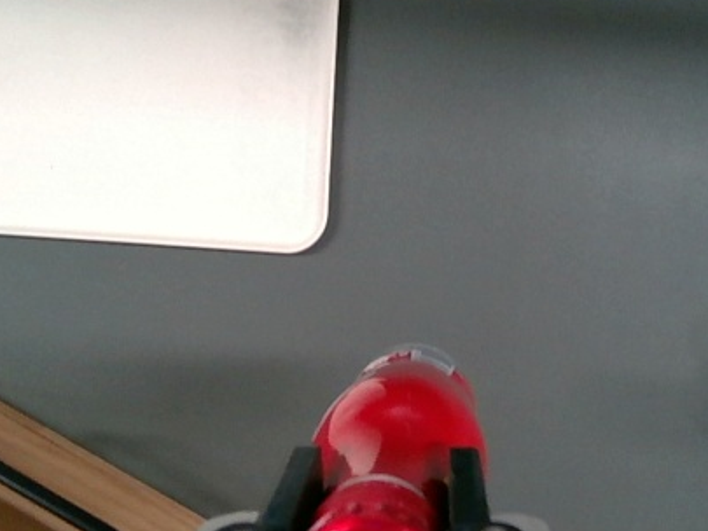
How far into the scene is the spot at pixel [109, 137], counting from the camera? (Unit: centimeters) 59.3
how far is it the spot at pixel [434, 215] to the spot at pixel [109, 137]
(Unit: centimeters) 28.6
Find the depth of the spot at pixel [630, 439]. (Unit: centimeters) 57.2
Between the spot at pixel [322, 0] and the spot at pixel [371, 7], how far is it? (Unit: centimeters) 4.1
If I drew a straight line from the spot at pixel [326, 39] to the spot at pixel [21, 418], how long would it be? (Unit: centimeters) 42.4
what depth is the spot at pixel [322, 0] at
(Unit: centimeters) 55.9
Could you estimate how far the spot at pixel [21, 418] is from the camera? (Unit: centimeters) 62.0
